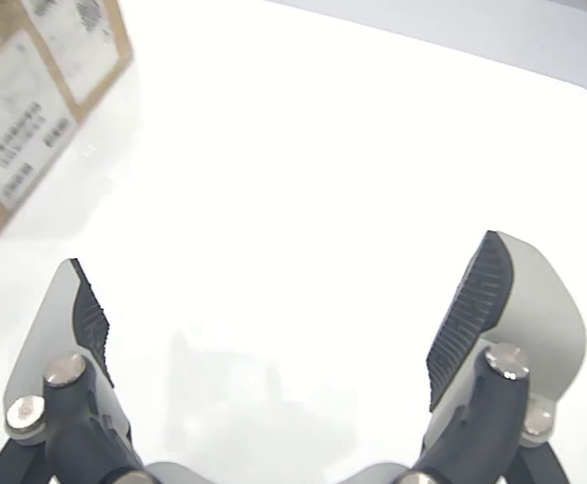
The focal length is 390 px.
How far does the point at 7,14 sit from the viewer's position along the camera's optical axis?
0.830ft

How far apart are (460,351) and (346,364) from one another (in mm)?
193

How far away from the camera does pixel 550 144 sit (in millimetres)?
365

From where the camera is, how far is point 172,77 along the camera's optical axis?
1.265 ft

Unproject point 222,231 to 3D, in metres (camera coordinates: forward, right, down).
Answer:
(0.309, -0.057, -0.004)

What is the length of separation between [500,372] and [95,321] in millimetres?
92

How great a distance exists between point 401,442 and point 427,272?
0.117 m

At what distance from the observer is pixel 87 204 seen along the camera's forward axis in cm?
31.7

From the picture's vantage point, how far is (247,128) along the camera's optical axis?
35.7cm

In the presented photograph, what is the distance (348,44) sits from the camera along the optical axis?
1.368 feet

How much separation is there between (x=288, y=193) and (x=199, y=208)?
73mm

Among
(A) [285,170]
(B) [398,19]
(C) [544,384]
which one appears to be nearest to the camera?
(C) [544,384]

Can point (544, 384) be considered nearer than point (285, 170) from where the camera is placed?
Yes

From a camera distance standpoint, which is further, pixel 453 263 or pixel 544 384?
pixel 453 263

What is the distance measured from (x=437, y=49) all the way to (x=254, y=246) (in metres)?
0.312

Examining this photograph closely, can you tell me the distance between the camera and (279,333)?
0.274 m

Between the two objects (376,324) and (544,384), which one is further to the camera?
(376,324)

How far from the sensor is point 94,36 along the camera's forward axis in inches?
13.29

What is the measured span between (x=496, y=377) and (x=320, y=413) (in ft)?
0.664

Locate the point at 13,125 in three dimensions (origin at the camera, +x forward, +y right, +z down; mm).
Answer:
(291, -216, -87)

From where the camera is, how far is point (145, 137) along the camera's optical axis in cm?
35.0

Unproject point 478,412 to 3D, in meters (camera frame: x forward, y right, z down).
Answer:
(0.066, 0.031, 0.029)

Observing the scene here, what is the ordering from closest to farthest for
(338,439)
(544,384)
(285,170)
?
(544,384), (338,439), (285,170)
